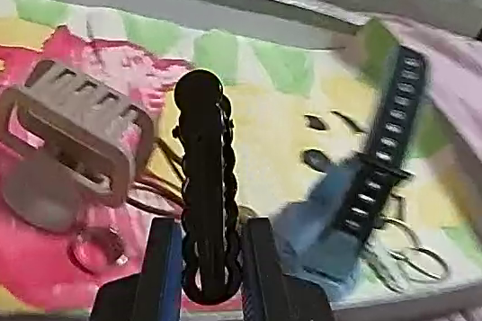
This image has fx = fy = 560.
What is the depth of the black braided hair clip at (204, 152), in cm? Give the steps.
Physical size ~ 5.4 cm
Endpoints: (200, 69), (213, 306)
Size in the image = sqrt((213 - 200)**2 + (306 - 69)**2) = 237 px
Distance = focal length * physical size / size in the image = 560 * 5.4 / 237 = 12.8 cm
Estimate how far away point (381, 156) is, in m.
0.203
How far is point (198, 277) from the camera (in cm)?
11.3
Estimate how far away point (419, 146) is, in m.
0.360
